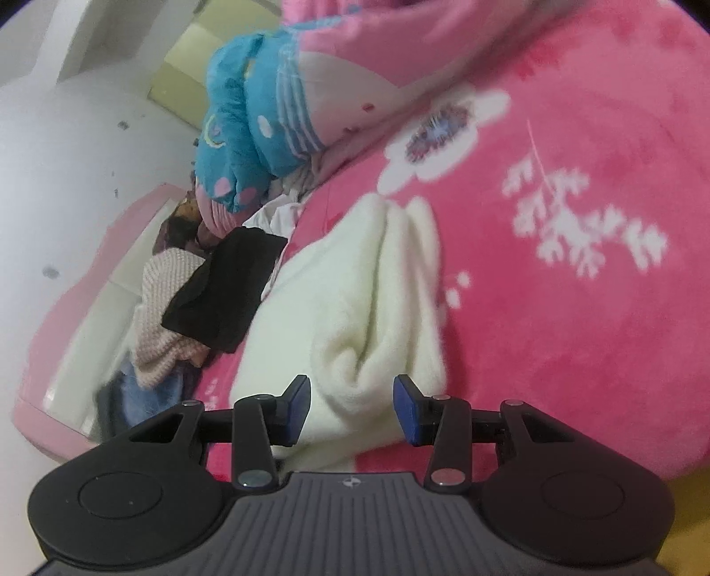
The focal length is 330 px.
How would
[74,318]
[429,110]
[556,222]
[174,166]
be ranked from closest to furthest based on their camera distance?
[556,222] < [429,110] < [74,318] < [174,166]

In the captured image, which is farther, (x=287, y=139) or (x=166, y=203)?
(x=166, y=203)

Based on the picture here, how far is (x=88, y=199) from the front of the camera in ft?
4.078

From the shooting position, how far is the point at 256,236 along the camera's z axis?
0.695 m

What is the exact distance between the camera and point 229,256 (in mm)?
669

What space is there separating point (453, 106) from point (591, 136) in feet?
0.971

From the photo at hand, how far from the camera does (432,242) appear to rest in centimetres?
28.7

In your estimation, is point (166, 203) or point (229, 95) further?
point (166, 203)

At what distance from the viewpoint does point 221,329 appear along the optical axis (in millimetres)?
626

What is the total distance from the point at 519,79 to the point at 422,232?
29.7 cm

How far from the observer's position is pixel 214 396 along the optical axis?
54.6 cm

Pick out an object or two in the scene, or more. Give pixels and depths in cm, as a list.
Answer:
- pink bed (577, 310): 16.1 cm

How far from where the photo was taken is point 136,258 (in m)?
1.281

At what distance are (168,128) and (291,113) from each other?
6.464 ft

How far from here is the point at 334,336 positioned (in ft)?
0.659

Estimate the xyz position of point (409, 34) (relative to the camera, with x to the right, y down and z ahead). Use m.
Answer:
(0.080, -0.388, 0.353)

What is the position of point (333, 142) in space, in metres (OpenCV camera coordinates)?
(-0.041, -0.339, 0.630)

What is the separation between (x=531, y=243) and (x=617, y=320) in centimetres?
9.0
